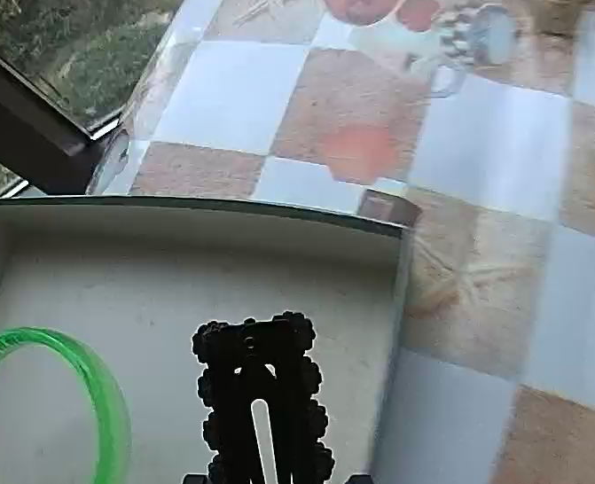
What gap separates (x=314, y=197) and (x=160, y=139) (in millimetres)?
88

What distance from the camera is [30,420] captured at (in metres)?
0.225

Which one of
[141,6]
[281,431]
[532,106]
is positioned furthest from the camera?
[141,6]

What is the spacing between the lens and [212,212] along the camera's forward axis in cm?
20.6

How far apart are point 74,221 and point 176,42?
0.123m

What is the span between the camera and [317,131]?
0.244 metres

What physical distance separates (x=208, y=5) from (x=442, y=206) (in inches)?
7.24

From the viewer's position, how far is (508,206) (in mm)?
210

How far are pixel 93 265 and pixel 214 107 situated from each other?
0.316ft

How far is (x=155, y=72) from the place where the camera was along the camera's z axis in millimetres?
290

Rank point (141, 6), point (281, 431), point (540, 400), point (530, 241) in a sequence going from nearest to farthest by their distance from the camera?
point (281, 431) → point (540, 400) → point (530, 241) → point (141, 6)

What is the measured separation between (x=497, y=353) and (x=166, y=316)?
13.4 cm

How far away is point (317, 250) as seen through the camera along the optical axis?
0.679ft

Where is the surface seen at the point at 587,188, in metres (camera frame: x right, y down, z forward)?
(0.119, -0.027, 0.204)

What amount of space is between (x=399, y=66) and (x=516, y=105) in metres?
0.057

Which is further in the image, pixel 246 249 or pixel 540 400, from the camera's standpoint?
pixel 246 249

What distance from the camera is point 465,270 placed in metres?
0.205

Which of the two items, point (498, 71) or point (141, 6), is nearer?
point (498, 71)

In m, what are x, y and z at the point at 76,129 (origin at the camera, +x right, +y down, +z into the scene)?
(-0.330, -0.183, 0.778)

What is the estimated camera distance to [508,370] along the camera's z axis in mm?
186

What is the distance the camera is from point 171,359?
21.7 centimetres

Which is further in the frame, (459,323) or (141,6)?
(141,6)

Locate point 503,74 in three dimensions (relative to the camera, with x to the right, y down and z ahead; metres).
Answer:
(0.094, -0.082, 0.234)
